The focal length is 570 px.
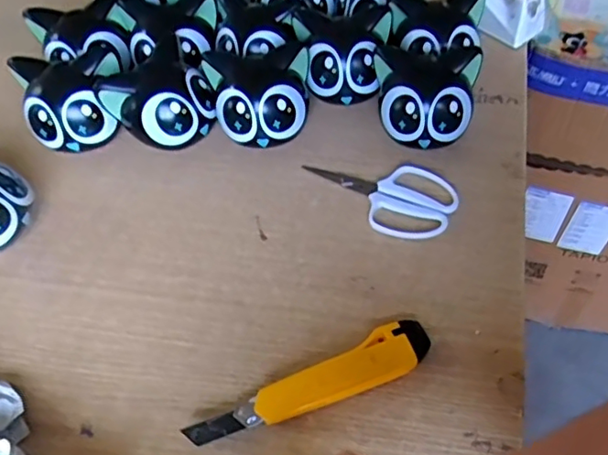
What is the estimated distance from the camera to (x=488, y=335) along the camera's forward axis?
1.451 feet

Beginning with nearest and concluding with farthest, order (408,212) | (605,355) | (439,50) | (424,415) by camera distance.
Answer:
(424,415)
(408,212)
(439,50)
(605,355)

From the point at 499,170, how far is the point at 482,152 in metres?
0.028

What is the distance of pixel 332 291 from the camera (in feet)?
1.603

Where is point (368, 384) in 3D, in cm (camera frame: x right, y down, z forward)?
(5.0, 11.9, 42.6)

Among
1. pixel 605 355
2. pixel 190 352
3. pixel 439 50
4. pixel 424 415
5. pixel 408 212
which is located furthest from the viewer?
pixel 605 355

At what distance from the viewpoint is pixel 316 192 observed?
562 mm

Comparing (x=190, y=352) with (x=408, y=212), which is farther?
(x=408, y=212)

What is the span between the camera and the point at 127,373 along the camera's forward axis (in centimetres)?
46.8

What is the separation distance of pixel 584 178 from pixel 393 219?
49.1cm

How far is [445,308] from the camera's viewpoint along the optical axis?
0.463 metres

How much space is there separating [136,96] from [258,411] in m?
0.341

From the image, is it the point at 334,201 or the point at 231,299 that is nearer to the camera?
the point at 231,299

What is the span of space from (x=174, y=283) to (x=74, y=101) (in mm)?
216

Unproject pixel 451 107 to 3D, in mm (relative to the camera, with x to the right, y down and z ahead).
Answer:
(141, -114, 529)

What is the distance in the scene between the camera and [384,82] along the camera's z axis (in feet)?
1.884

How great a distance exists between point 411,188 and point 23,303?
1.184 feet

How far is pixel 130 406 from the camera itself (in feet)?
1.479

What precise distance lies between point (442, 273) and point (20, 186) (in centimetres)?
39.0

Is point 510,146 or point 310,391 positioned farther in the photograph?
point 510,146

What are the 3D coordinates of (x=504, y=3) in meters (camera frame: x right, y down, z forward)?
(0.233, -0.260, 0.640)

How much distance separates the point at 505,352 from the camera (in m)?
0.433

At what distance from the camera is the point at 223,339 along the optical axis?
0.473 meters
